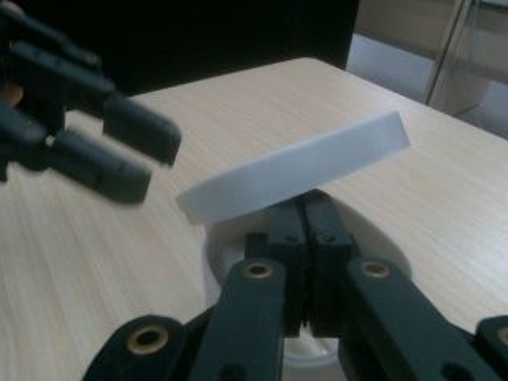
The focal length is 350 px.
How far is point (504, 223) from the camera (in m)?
0.303
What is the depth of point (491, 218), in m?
0.307
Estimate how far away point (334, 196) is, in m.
0.324
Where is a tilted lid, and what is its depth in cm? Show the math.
Location: (296, 167)
Edges: (284, 147), (302, 193)
Size in pixels = sqrt((302 - 284)^2 + (193 - 147)^2) = 49 px
True size ≈ 1.3 cm
Distance = focal length * true size / size in pixels = 350 * 1.3 / 49 = 9.3 cm
